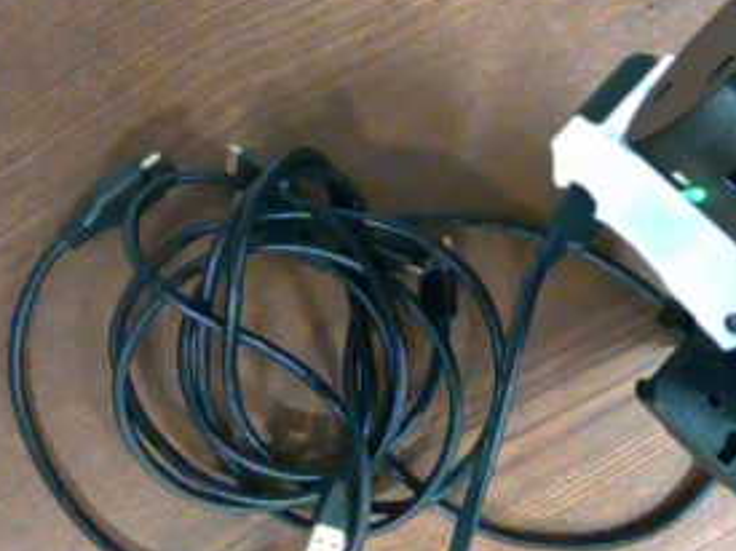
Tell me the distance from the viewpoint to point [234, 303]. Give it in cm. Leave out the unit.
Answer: 33.1
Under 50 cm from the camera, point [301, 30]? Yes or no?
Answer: yes
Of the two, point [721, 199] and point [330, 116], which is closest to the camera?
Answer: point [721, 199]
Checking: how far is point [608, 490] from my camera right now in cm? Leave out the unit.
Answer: 35.0
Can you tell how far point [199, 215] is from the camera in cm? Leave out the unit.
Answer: 34.9
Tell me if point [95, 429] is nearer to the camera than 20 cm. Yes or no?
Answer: no
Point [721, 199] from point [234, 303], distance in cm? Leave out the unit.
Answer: 21.2
